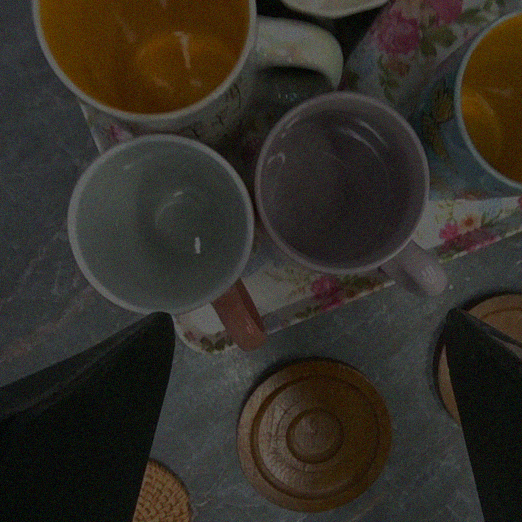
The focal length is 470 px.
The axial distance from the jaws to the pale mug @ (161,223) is 13 centimeters.
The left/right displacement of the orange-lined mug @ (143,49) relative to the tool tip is 10 centimeters to the left.
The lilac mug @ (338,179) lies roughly 18 centimeters from the fingertips.
